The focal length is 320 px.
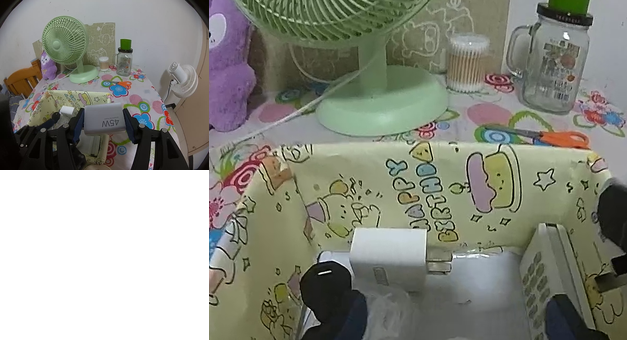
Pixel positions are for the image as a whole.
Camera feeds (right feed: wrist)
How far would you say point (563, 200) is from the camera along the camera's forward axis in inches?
7.29

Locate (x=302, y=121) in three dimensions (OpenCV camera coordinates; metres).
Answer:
(-0.148, -0.065, 0.395)

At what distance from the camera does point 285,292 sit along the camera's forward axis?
16.3 centimetres

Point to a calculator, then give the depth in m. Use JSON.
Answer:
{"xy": [548, 276], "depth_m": 0.162}

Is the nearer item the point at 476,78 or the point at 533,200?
the point at 533,200

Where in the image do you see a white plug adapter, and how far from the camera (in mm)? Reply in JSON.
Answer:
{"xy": [393, 260], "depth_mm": 179}

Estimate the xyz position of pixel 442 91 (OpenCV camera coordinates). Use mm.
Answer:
(31, -104, 418)

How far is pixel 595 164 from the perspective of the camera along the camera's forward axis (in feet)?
0.542

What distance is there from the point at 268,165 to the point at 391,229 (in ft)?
0.271

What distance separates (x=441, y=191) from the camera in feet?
0.608

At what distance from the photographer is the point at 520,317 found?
0.182 meters

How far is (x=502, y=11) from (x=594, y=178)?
1.269 ft

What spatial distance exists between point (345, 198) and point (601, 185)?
0.147 metres

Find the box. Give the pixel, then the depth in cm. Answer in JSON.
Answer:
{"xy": [555, 165], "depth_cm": 17.2}

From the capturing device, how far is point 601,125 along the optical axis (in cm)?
38.4

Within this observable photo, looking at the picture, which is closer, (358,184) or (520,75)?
(358,184)

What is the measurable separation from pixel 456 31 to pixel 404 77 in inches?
4.98

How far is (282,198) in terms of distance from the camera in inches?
6.83

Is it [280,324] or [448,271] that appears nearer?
[280,324]

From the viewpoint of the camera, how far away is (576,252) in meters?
0.170
